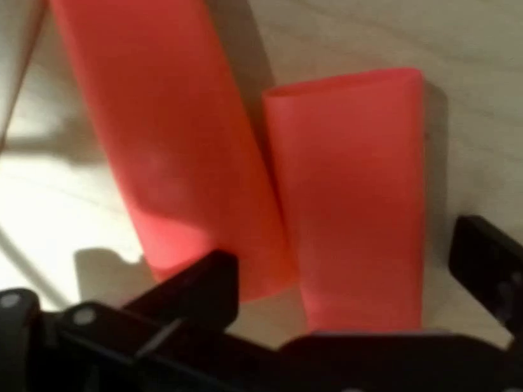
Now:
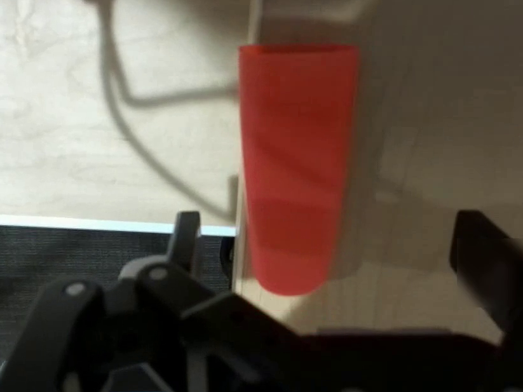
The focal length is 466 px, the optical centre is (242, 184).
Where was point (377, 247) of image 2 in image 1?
out of view
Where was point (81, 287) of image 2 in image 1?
on the gripper
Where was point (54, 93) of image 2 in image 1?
out of view
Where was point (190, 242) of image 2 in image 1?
on the gripper
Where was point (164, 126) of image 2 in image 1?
out of view
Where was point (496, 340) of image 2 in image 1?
on the gripper
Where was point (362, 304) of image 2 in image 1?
out of view
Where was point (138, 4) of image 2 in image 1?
out of view
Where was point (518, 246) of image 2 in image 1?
on the gripper
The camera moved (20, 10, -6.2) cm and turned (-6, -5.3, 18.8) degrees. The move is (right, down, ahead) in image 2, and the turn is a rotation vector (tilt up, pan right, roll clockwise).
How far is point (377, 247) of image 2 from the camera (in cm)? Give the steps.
In image 1: out of view, so can't triangulate
Estimated depth ≈ 21.8 cm
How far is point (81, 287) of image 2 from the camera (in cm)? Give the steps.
In image 1: it moves with the camera, so can't triangulate
Estimated depth ≈ 10.7 cm
